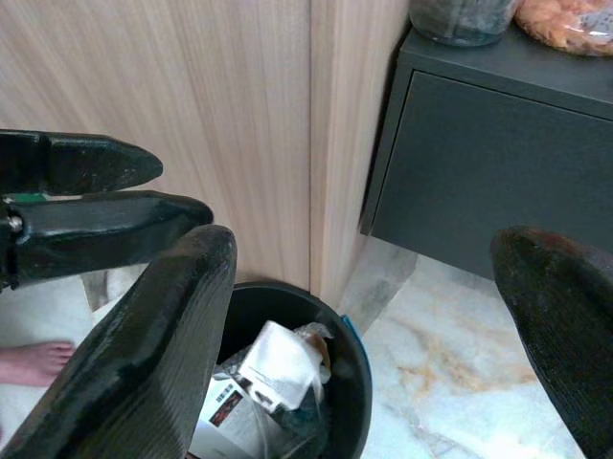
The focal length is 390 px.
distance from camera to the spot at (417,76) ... 0.423m.
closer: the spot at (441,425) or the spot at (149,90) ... The spot at (149,90).
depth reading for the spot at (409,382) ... 0.697m.
